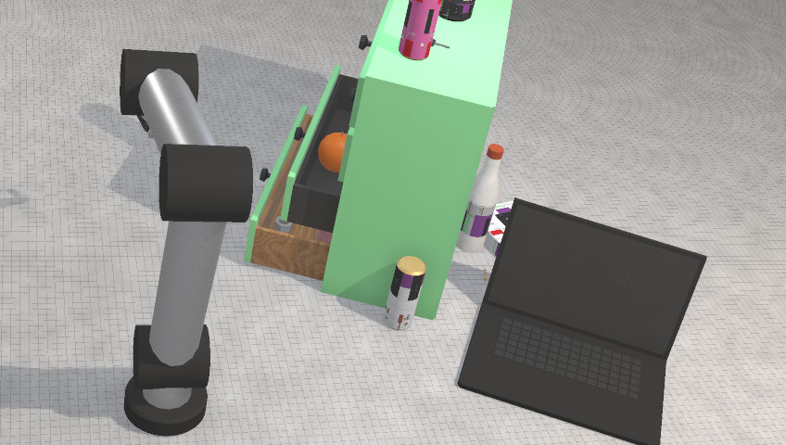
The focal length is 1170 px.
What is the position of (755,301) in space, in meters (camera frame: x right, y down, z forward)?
(0.744, 0.162, 2.392)

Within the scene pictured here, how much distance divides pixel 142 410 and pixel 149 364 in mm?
98

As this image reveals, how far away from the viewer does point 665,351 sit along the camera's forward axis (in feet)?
7.059

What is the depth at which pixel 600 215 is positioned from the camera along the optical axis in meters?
2.543

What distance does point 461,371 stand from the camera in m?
2.023

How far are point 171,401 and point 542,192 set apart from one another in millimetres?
1095

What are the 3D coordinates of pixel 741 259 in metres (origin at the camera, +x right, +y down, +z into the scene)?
(0.749, 0.079, 2.512)

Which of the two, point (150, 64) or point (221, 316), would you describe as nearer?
point (150, 64)

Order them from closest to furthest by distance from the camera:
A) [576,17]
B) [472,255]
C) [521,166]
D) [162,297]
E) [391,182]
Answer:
[162,297] → [391,182] → [472,255] → [521,166] → [576,17]

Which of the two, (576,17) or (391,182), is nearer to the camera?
(391,182)

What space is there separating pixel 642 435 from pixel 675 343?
300mm

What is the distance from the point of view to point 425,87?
1.890 metres

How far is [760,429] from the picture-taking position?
2.070m

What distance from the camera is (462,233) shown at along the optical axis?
2.318 m

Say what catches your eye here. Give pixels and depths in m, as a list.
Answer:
- laptop (580, 322): 2.163 m

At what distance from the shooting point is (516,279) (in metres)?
2.158

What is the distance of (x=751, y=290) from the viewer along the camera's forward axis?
95.34 inches

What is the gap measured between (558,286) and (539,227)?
0.121 metres
